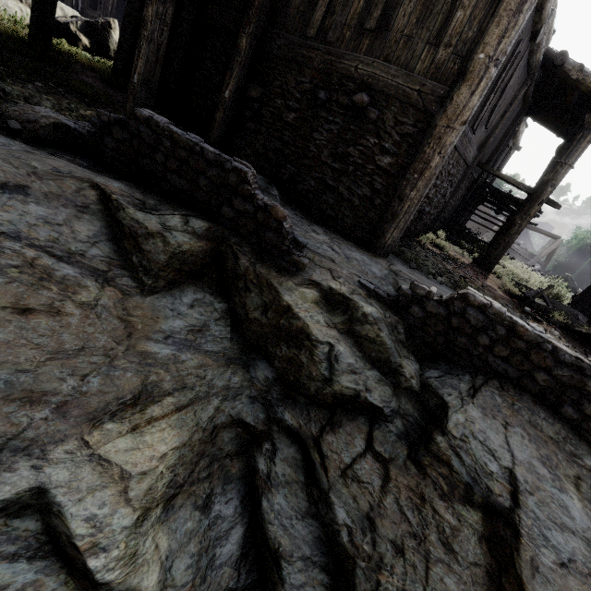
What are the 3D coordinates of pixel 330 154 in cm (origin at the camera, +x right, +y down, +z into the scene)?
(72, -294, 617)

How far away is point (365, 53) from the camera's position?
5520mm

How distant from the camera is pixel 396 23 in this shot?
517 cm

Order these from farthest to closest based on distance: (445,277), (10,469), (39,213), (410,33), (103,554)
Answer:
(445,277) → (410,33) → (39,213) → (103,554) → (10,469)

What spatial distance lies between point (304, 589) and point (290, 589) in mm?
145

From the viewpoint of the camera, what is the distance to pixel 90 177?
3.30 meters

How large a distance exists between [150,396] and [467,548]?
3378 millimetres

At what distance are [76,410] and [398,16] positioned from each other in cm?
730

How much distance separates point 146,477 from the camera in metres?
2.41

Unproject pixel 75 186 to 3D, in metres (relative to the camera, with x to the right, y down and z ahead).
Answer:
(-2.32, -1.15, 3.12)

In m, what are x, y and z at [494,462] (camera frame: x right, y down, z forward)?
(2.10, 1.76, 3.12)

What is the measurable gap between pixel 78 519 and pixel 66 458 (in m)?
0.41

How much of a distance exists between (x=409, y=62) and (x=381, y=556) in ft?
23.3

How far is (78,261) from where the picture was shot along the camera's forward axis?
2.84 metres

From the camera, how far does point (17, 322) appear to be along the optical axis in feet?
7.52

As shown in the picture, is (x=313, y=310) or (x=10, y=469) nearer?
(x=10, y=469)

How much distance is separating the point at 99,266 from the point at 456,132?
563 cm

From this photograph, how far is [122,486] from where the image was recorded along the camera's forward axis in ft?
7.49

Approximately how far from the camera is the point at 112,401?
2.51 metres

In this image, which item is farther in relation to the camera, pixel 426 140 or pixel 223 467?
pixel 426 140

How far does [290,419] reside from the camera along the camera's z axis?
3.66 meters

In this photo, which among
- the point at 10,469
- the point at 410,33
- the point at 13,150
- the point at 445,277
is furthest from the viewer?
the point at 445,277
